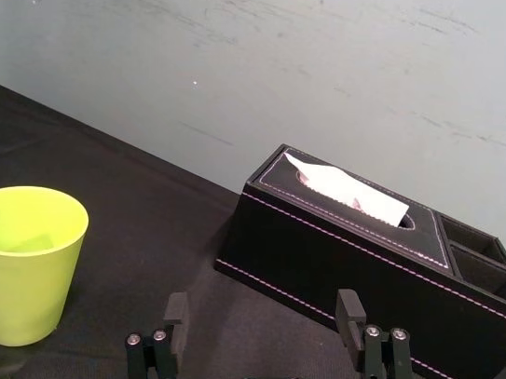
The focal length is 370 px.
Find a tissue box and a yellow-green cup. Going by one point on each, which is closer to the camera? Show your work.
Tissue box: at (348, 255), depth ≈ 28.6 cm
Yellow-green cup: at (21, 264), depth ≈ 17.9 cm
Comparison: 17.9 < 28.6
Closer: yellow-green cup
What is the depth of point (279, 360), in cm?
27.3
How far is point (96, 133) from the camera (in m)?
0.492
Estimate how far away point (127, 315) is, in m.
0.267
